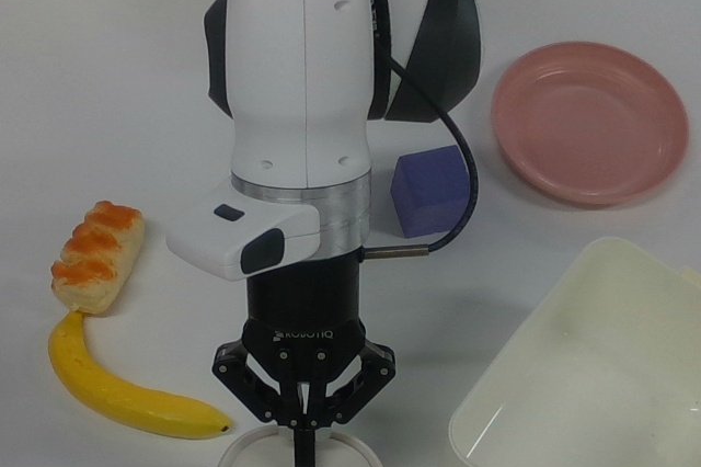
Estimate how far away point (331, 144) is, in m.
0.567
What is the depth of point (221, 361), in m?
0.672
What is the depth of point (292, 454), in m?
0.709
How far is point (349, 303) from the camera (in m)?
0.632
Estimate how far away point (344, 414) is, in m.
0.683
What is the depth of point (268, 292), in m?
0.620
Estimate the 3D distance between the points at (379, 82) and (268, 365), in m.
0.202
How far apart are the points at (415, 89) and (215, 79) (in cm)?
13.1
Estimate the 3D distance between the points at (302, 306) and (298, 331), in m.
0.018
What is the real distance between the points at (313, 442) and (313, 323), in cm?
11.6
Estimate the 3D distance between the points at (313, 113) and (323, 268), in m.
0.103
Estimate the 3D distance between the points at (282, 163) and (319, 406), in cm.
18.9
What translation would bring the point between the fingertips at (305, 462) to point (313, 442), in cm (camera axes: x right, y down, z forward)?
0.6, -1.7, -1.7
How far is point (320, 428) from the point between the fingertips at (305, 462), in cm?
4.2
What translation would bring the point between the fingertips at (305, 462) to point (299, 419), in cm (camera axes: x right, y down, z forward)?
-0.5, -3.4, -3.2
